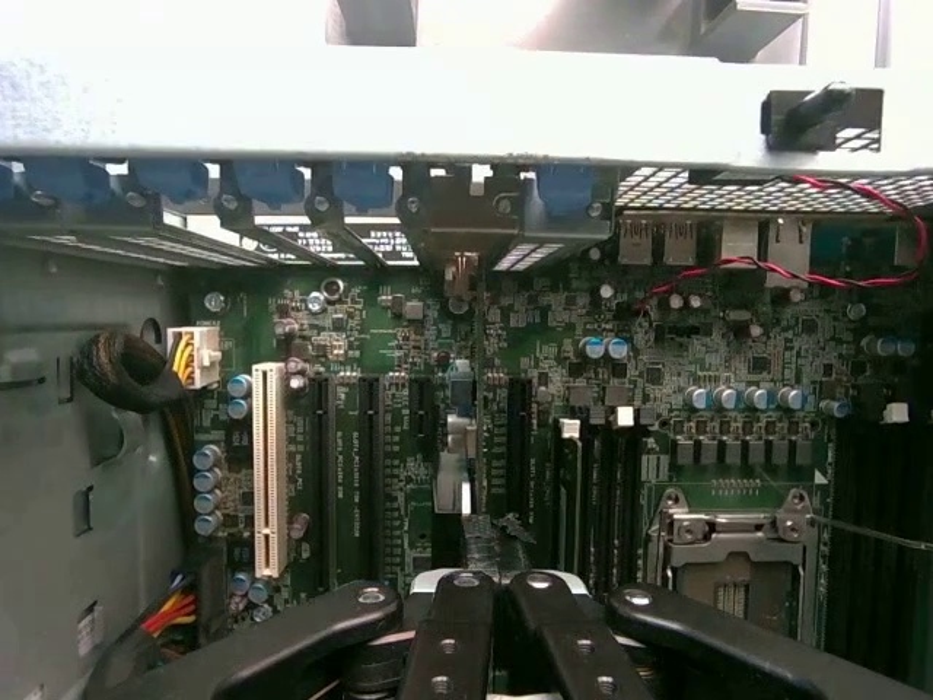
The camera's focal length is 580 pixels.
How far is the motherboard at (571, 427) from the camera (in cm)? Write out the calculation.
True span ≈ 27.1 cm
Edges: (199, 415), (832, 436)
Span in the image = sqrt((832 - 199)^2 + (436 - 415)^2) = 633 px
Distance from the camera = focal length * true span / span in the image = 580 * 27.1 / 633 = 24.8 cm
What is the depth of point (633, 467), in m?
0.242
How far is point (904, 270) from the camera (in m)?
0.242
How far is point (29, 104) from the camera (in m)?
0.084
